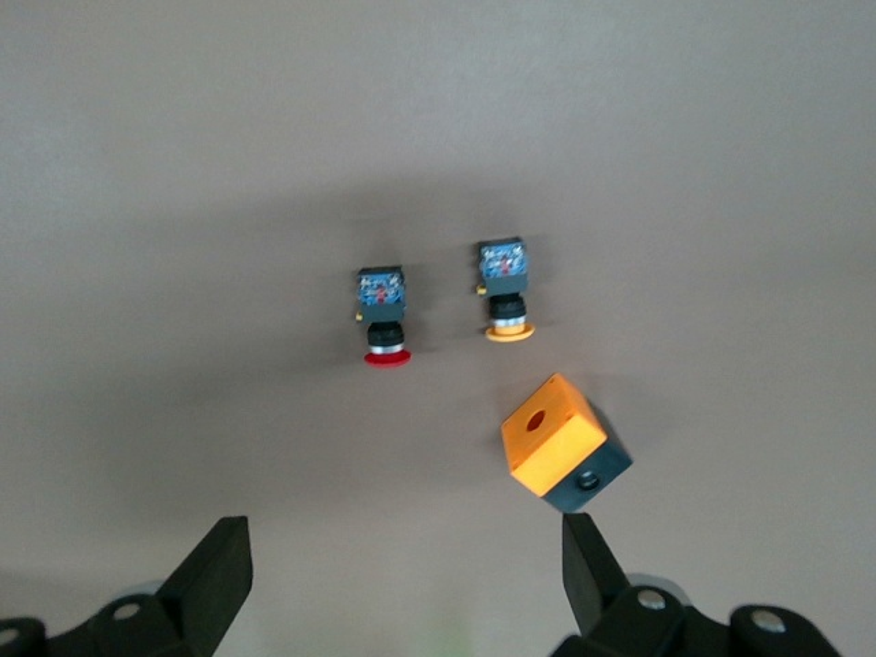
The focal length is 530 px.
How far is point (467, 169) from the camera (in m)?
0.400
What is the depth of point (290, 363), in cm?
45.5
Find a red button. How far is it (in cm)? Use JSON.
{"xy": [383, 318], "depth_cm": 41.1}
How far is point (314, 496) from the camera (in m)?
0.502
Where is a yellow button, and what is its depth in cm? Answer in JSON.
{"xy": [507, 294], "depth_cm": 41.4}
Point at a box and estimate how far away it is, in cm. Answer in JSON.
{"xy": [553, 435], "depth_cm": 39.6}
